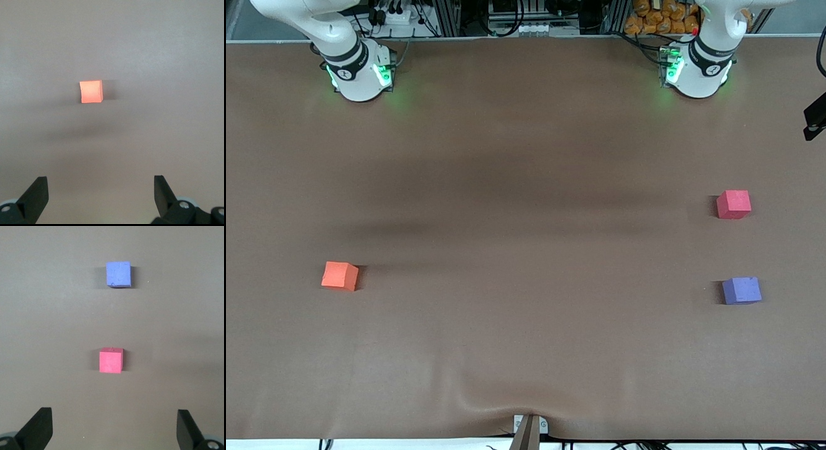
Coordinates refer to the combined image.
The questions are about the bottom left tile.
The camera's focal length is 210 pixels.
Taken left-right from the claw, the pinkish-red cube near [112, 360] is located 3.5 cm to the left.
Ignoring sideways offset, the pinkish-red cube near [112, 360] is ahead of the fingertips along the gripper's axis by 42.1 cm.
